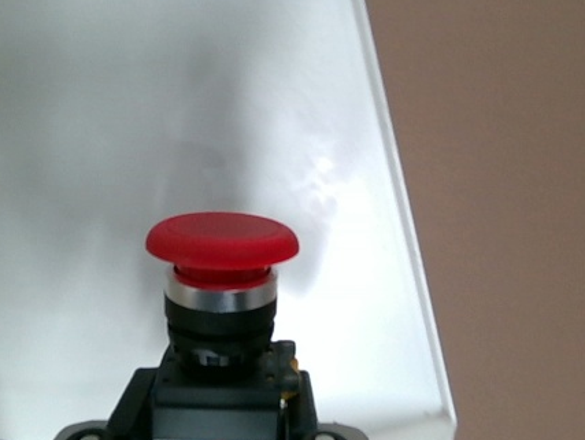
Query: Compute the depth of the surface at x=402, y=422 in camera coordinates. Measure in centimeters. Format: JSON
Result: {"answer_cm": 23.6}
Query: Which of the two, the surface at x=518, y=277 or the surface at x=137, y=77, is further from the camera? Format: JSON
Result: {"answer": "surface at x=518, y=277"}
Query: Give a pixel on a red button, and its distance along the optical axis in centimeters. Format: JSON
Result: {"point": [222, 241], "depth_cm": 13.5}
